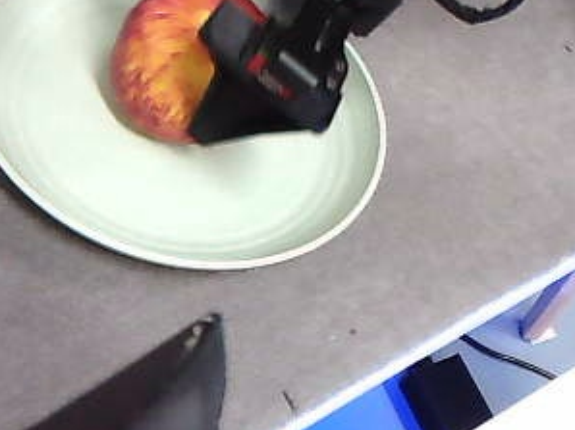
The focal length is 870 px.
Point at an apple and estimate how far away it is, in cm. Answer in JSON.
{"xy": [159, 56], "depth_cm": 37.8}
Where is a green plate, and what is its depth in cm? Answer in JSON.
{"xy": [253, 201], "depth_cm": 42.2}
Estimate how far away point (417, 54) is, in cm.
54.8
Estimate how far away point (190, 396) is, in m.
0.11
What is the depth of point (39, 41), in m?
0.42
